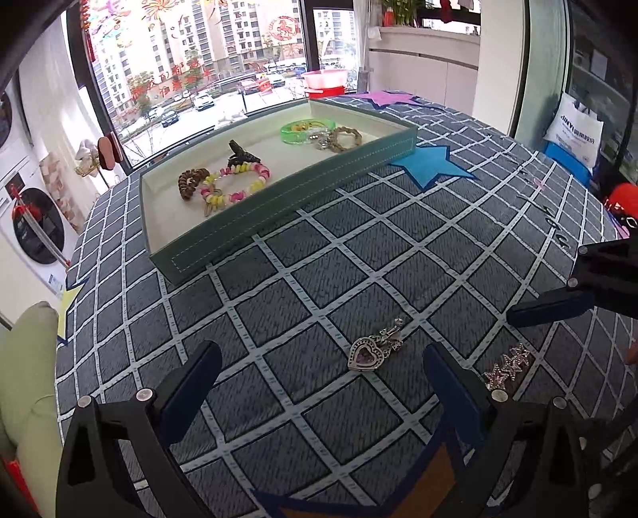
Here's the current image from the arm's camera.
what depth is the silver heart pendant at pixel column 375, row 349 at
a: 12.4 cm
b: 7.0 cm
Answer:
a: 12.4 cm
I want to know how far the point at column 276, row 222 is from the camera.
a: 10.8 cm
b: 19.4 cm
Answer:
b: 19.4 cm
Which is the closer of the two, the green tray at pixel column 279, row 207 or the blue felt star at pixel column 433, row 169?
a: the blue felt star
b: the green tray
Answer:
b: the green tray
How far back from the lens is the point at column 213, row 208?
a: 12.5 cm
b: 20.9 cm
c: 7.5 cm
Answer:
b: 20.9 cm
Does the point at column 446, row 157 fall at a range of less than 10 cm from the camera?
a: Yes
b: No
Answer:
b: No
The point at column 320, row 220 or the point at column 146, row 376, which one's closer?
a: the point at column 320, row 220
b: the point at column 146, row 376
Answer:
b: the point at column 146, row 376
